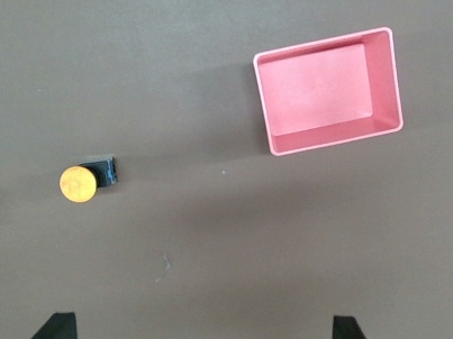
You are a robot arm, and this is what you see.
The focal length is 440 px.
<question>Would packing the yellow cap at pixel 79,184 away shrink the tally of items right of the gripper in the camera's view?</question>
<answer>no</answer>
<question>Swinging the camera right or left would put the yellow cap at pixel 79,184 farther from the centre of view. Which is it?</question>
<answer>right</answer>
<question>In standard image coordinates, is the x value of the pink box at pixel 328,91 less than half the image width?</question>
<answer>no</answer>
